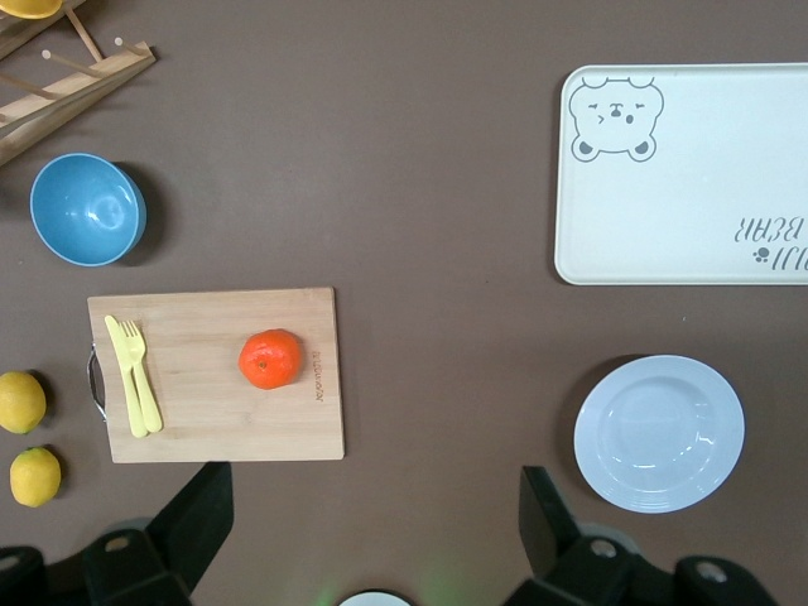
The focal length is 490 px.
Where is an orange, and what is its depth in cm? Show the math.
Position in the image: (270, 356)
Edges: (239, 367), (299, 352)
Size in pixels = √((299 − 239)² + (367 − 352)²) = 62 px
Real size ≈ 7.4 cm
Distance from the camera = focal length × real size ÷ size in pixels = 490 × 7.4 ÷ 62 = 58.5 cm
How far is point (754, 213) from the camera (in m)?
0.613
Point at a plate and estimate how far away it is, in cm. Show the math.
Position in the image: (660, 423)
Edges: (599, 494), (718, 374)
Size in pixels = √((718 − 599)² + (494 − 374)²) = 169 px
Real size ≈ 22.1 cm
Distance from the camera = focal length × real size ÷ size in pixels = 490 × 22.1 ÷ 169 = 64.1 cm
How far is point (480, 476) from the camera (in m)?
0.686
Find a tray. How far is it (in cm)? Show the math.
Position in the image: (683, 176)
Edges: (681, 66), (681, 283)
Size in pixels = 283 − 66 = 217 px
Real size ≈ 26.6 cm
Distance from the camera = focal length × real size ÷ size in pixels = 490 × 26.6 ÷ 217 = 60.1 cm
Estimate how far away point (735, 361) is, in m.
0.651
